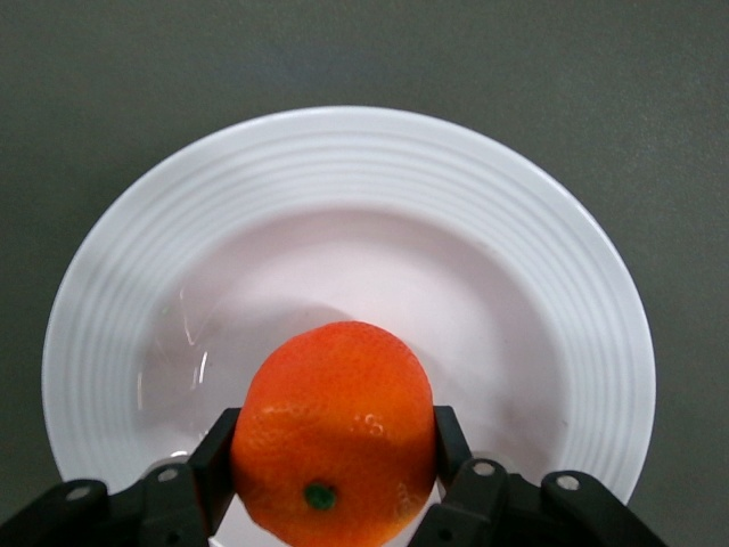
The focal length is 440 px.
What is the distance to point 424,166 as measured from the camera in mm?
140

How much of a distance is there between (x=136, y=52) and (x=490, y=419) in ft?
0.648

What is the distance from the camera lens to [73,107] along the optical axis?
16.7 centimetres

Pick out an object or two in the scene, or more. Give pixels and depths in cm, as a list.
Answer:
- plate [546, 262]: 14.7 cm

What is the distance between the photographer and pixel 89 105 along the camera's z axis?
0.166m

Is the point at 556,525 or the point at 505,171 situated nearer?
the point at 556,525

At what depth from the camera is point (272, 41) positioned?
0.527 ft

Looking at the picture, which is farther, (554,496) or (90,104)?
(90,104)

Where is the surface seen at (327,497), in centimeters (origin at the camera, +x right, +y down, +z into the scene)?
(-1.1, 5.8, 11.6)

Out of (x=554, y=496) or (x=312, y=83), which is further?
(x=312, y=83)

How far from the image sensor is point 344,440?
0.384 ft

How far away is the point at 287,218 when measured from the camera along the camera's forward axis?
0.150m

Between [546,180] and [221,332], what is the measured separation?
13.1 centimetres

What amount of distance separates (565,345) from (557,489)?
0.213ft

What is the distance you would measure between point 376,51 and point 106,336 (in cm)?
14.2

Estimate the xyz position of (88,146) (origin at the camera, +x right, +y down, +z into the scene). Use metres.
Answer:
(-0.109, -0.051, 0.170)

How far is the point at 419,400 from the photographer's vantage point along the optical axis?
13.4cm

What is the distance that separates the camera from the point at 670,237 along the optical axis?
0.580 feet
